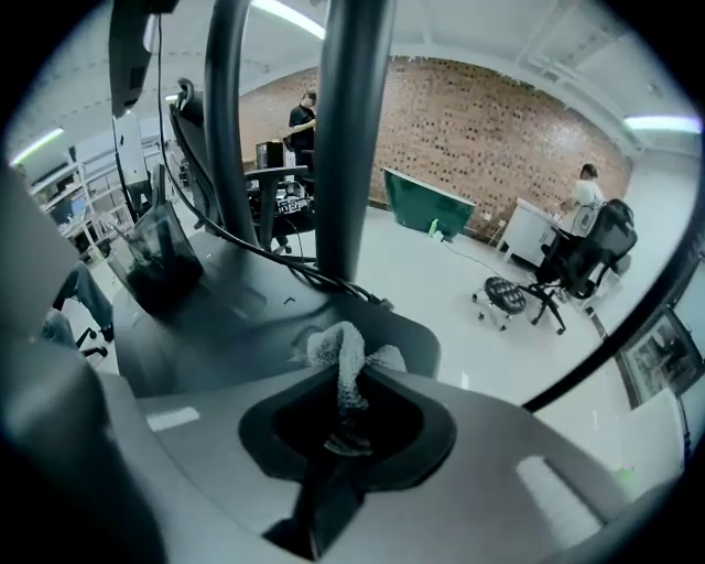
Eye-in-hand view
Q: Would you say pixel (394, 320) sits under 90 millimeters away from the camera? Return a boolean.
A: False
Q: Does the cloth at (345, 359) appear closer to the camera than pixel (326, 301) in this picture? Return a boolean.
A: True
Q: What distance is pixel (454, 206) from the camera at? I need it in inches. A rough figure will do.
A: 67 inches.
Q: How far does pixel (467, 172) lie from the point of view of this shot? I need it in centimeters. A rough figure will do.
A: 174 centimeters.
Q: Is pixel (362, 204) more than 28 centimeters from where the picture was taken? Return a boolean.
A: False
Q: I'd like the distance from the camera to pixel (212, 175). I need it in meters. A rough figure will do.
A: 0.17 meters.
